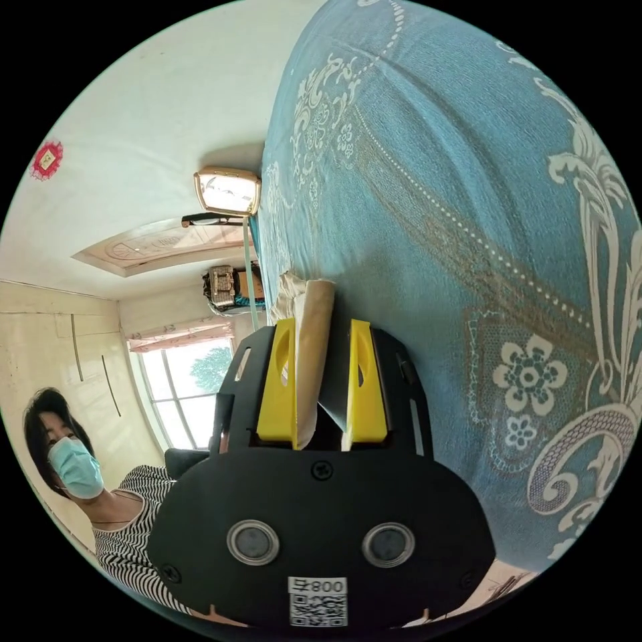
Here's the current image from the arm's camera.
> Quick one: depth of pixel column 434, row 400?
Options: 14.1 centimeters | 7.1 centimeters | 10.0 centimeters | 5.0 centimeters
10.0 centimeters
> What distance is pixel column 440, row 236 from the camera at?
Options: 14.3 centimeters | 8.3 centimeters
8.3 centimeters
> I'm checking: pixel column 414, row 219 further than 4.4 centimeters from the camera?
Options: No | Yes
Yes
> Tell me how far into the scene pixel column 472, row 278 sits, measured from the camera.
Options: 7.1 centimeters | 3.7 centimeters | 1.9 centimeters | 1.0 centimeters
7.1 centimeters
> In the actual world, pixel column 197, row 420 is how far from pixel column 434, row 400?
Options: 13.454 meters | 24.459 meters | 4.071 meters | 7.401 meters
4.071 meters
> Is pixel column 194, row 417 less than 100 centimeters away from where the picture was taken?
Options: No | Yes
No
